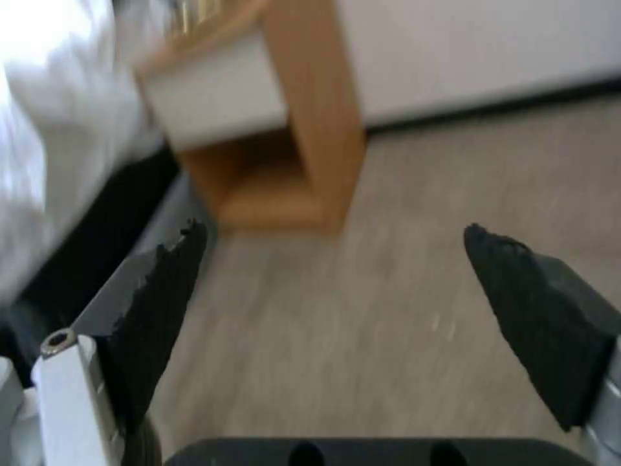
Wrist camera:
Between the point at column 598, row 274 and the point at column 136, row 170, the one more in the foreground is the point at column 598, row 274.
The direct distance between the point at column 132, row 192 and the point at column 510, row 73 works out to 37.0 inches.
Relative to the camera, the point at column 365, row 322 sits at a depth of 25.0 inches.
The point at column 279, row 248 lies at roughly 34.1 inches from the camera.
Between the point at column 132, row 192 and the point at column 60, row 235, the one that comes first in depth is the point at column 60, row 235.
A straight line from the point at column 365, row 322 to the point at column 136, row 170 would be 24.8 inches long.
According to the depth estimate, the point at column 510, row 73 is 29.2 inches from the camera.
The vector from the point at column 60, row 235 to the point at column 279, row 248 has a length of 19.0 inches.
